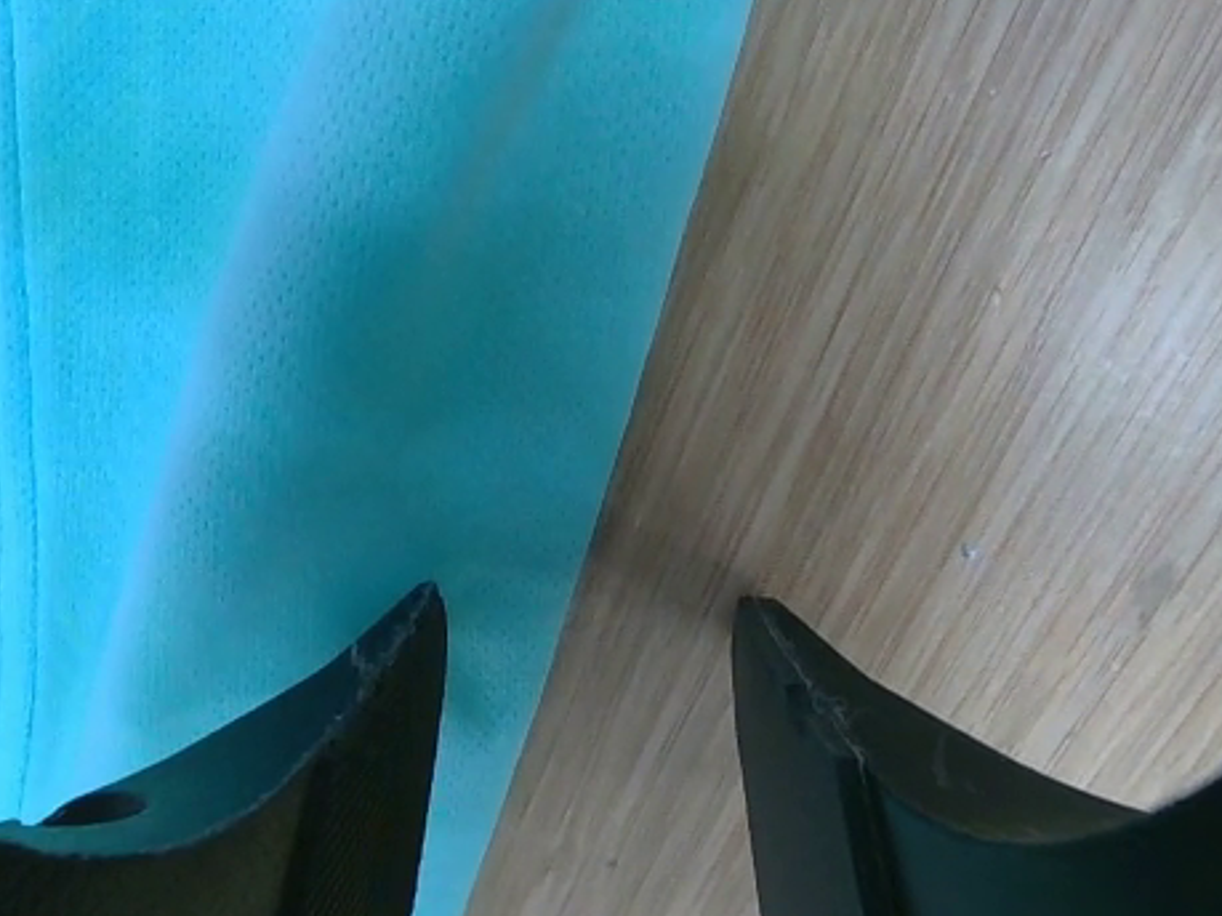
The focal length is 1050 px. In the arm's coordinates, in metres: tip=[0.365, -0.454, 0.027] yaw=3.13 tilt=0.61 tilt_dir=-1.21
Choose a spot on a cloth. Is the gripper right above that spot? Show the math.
Cloth: at (230, 190)
Where the gripper would land: (609, 591)
Offset right in the picture ≈ -0.049 m
Offset up in the picture ≈ 0.057 m
Picture right, in the arm's axes = (cos(yaw), sin(yaw)) = (cos(3.13), sin(3.13)) = (-1.000, 0.012)
Picture up, in the arm's axes = (-sin(yaw), cos(yaw)) = (-0.012, -1.000)
Move = offset right × picture right + offset up × picture up = -0.049 × (-1.000, 0.012) + 0.057 × (-0.012, -1.000) = (0.048, -0.058) m
New position = tip + move = (0.365, -0.454) + (0.048, -0.058) = (0.413, -0.512) m
Distance to move = √(0.048² + (-0.058)²) = 0.075 m
Lined up (within 0.02 m)? 0.075 ≥ 0.02, so no
